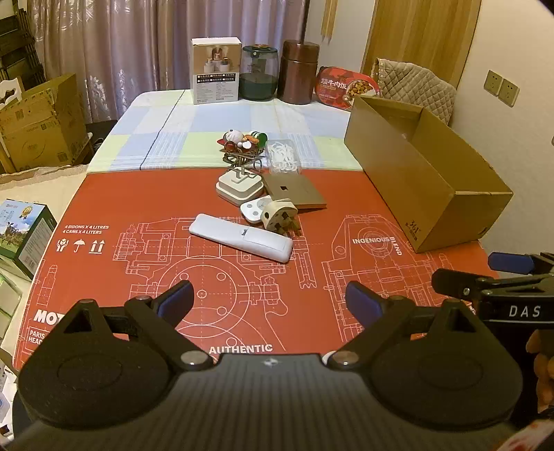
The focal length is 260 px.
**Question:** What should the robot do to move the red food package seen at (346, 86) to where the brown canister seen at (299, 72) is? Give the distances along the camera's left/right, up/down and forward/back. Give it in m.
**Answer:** left: 0.151 metres, then up: 0.015 metres, then back: 0.040 metres

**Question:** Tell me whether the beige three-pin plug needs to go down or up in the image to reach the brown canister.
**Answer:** up

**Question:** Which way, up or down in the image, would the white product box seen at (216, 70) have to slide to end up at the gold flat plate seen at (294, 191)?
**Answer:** down

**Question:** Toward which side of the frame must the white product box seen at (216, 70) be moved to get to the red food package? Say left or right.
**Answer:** right

